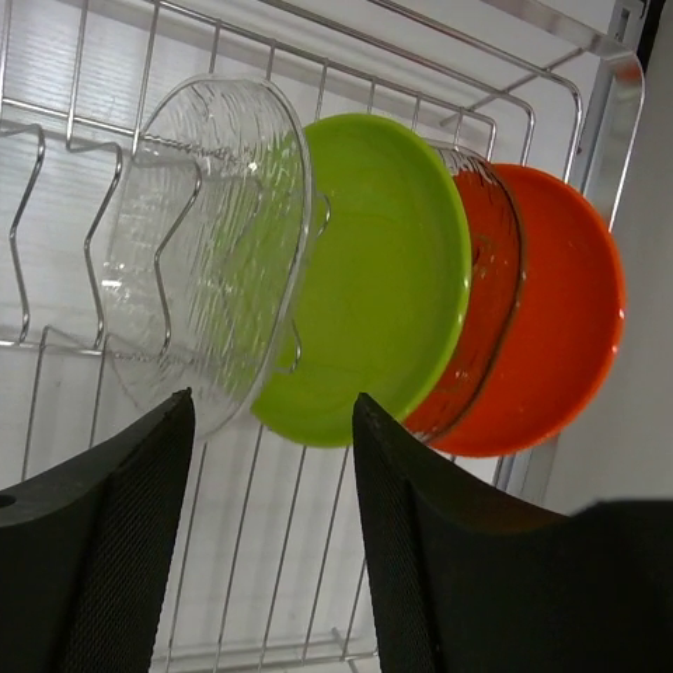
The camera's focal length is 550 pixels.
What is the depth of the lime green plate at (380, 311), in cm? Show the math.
Actual span ~ 13.4 cm
Edge pixels: (342, 444), (403, 127)
Span in the image = sqrt((403 - 342)**2 + (444 - 127)**2) = 323 px
Depth = focal length * actual span / span in the image = 550 * 13.4 / 323 = 22.8 cm
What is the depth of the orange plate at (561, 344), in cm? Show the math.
Actual span ~ 12.5 cm
Edge pixels: (513, 452), (571, 188)
Span in the image = sqrt((571 - 513)**2 + (452 - 188)**2) = 270 px
Depth = focal length * actual span / span in the image = 550 * 12.5 / 270 = 25.5 cm
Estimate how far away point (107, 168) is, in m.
0.28
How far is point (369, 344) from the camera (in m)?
0.23
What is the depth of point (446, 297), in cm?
20.7
